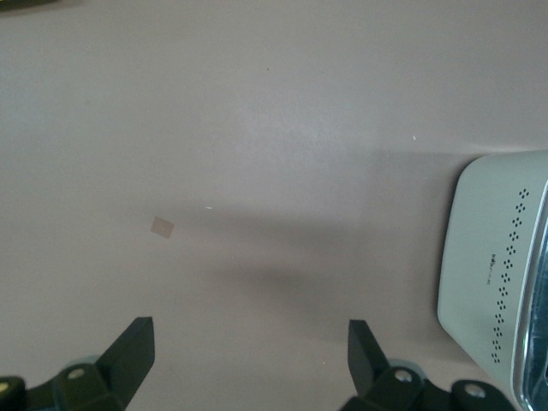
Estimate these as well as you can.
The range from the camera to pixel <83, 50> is 44.9 centimetres.
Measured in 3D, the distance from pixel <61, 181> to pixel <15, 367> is 29.8 centimetres.
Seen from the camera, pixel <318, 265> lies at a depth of 46.2 centimetres.
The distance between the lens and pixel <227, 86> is 44.4 centimetres.
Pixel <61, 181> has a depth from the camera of 46.9 centimetres.
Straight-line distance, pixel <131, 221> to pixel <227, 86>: 23.2 centimetres.
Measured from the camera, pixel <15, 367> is 50.2 centimetres away.
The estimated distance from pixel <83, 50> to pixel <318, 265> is 43.8 centimetres.
